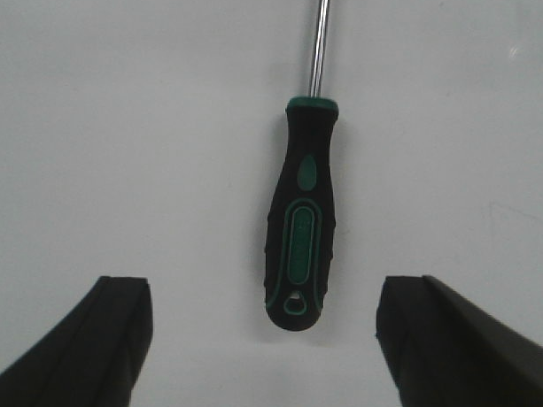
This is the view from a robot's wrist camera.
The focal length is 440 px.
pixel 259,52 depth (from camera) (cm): 25
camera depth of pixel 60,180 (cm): 25
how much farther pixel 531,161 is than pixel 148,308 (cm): 11
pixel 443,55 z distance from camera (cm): 24
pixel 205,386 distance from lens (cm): 24
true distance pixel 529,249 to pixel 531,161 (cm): 5
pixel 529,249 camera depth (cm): 23
